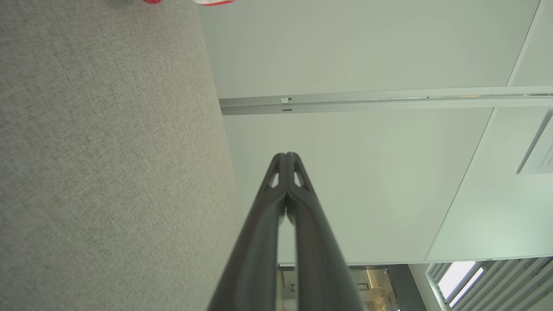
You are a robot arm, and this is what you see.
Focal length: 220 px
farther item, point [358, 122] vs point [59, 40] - Point [358, 122].
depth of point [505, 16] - 0.549 m.
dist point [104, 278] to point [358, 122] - 0.761 m.
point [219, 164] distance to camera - 0.392 m.
